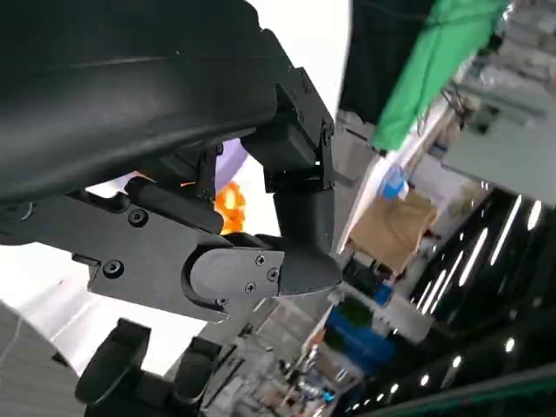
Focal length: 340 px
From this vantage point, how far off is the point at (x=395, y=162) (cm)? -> 121.9 cm.
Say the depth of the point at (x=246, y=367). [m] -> 3.873 m.
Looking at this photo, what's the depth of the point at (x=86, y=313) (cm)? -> 34.5 cm.
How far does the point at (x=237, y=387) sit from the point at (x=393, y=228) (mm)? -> 3438 mm.
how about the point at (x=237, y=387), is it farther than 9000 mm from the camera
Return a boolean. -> False
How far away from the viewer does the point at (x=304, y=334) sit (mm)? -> 4230 mm.
